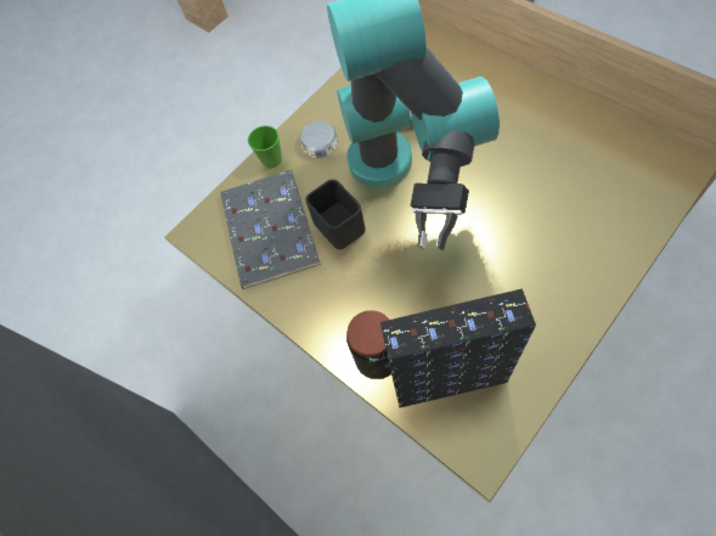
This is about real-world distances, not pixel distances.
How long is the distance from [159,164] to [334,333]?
142.1cm

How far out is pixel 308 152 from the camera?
1.274 m

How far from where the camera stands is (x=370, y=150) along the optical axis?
45.60 inches

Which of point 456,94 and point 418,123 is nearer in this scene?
point 456,94

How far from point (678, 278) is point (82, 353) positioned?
1949 millimetres

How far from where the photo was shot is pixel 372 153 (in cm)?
116.7

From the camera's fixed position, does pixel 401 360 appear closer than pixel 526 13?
Yes

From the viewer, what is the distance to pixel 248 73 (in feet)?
7.710

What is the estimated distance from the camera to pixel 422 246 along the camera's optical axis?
0.919 m

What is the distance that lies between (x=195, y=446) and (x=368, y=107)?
1.028m

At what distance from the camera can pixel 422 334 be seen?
753mm

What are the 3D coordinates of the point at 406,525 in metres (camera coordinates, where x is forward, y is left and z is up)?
(1.525, -0.133, -0.705)

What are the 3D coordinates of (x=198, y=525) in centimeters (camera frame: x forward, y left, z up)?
(89.2, 25.5, -41.3)

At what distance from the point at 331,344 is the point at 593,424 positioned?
0.929 m

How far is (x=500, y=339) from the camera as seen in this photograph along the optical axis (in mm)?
766

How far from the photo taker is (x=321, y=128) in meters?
1.278

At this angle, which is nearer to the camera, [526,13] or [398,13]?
[398,13]
